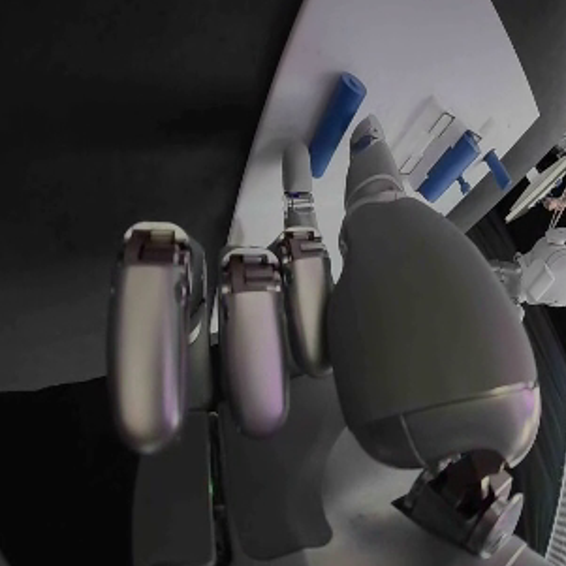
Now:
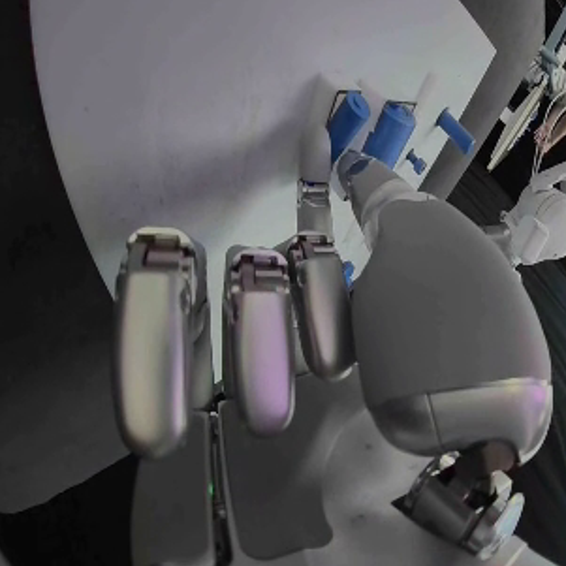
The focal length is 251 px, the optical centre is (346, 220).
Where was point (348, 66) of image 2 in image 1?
[448, 96]
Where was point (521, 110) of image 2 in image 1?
[548, 173]
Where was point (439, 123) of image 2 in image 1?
[485, 159]
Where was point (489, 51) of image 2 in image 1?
[534, 111]
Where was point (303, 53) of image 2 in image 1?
[430, 78]
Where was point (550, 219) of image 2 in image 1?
[557, 268]
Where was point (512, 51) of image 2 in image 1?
[551, 118]
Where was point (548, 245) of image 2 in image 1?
[551, 290]
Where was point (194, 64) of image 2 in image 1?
[380, 58]
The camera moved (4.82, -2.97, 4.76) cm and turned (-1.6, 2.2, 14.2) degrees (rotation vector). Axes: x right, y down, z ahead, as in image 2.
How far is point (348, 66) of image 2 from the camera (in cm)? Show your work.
Match in image 1: (448, 96)
Lens distortion: too large to triangulate
Estimated depth ≈ 12.7 cm
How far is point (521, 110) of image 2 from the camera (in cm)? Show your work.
Match in image 1: (548, 173)
Lens distortion: too large to triangulate
Estimated depth ≈ 132.3 cm
